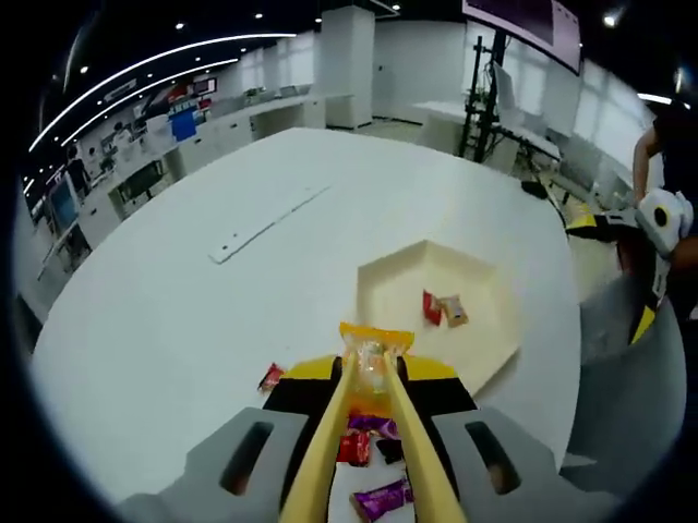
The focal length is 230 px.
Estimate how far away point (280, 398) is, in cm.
6.8
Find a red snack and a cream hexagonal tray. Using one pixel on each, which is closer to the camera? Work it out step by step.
Red snack: pixel (430, 304), depth ≈ 26.1 cm
Cream hexagonal tray: pixel (476, 348), depth ≈ 23.7 cm
Compare the depths: 23.7 < 26.1
Closer to the camera: cream hexagonal tray
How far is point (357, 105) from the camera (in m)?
3.581
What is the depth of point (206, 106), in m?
3.219
